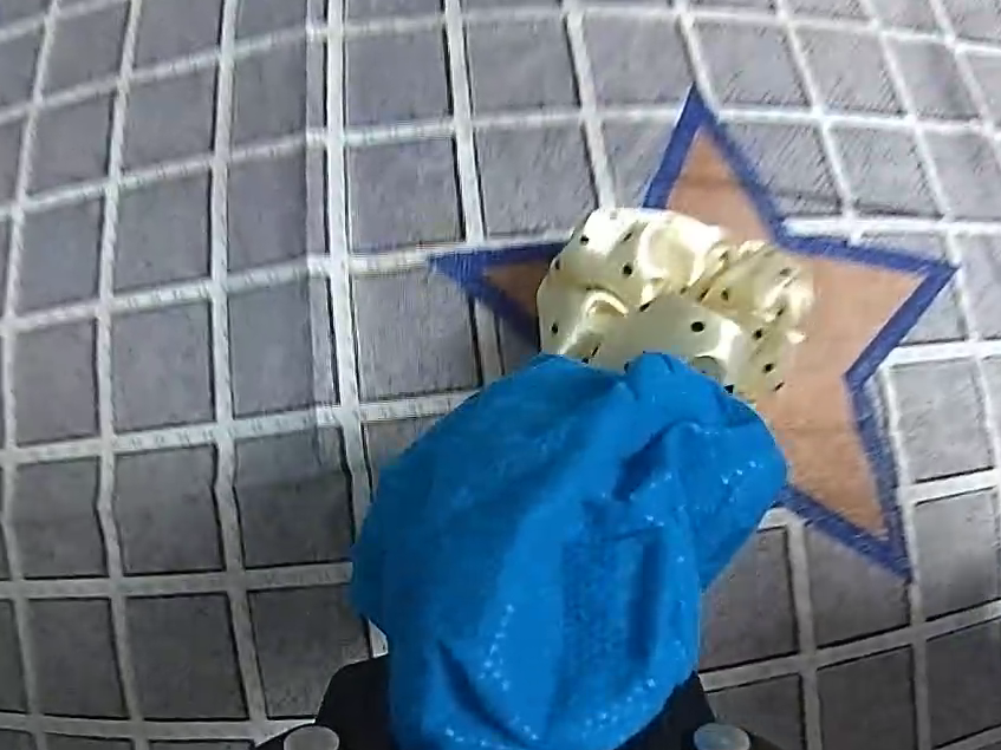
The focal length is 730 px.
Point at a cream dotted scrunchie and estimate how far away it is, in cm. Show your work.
Pixel: (682, 291)
Edge pixels: (548, 267), (802, 331)
Apparent span = sqrt((802 - 548)**2 + (331 - 267)**2) = 262 px
Real span ~ 6.4 cm
Distance = focal length * real span / apparent span = 730 * 6.4 / 262 = 17.8 cm
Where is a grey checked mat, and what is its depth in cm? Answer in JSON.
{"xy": [174, 207], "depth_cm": 19.4}
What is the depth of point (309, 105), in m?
0.199
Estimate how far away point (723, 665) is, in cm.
18.0
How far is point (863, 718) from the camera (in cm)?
17.7
